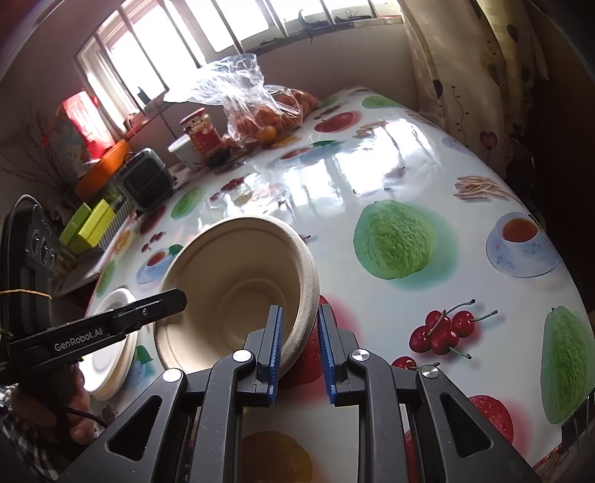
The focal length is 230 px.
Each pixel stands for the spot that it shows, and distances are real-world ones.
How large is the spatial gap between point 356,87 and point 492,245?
562 mm

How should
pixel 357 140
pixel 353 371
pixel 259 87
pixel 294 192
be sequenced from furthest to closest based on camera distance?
pixel 259 87 > pixel 357 140 > pixel 294 192 > pixel 353 371

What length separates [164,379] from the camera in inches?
2.33

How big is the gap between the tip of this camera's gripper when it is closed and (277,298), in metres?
0.047

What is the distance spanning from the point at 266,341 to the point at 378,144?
0.300m

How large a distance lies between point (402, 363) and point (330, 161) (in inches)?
10.67

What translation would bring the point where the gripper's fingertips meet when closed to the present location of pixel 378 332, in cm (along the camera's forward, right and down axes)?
(1.7, 5.5, 2.0)

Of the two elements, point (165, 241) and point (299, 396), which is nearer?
point (299, 396)

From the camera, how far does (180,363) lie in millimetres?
133

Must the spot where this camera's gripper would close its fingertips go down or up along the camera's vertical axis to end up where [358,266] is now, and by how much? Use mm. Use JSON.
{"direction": "up", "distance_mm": 25}

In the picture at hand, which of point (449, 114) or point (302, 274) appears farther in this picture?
point (449, 114)

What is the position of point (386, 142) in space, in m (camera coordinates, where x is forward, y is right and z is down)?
(0.279, 0.126, -0.156)

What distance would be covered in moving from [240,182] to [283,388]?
12.50 inches

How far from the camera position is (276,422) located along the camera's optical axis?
0.419 ft

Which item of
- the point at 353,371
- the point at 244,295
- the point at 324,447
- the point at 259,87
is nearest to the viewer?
the point at 353,371

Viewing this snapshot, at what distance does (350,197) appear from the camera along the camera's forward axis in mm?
241

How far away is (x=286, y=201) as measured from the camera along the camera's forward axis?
280 mm

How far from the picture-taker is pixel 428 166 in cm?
21.8

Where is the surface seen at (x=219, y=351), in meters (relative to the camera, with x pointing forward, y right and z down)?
(0.165, -0.062, 0.080)

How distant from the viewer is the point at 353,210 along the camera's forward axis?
227mm

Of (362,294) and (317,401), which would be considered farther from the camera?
(362,294)

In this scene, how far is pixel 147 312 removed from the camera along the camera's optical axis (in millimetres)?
126

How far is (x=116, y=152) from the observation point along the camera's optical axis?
1.860ft

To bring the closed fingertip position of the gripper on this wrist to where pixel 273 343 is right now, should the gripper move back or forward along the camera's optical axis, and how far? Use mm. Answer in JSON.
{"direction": "back", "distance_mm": 42}

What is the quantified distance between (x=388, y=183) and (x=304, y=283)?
6.78 inches

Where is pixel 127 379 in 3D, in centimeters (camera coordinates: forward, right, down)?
(19.2, -21.2, 15.9)

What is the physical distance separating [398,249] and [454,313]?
73 millimetres
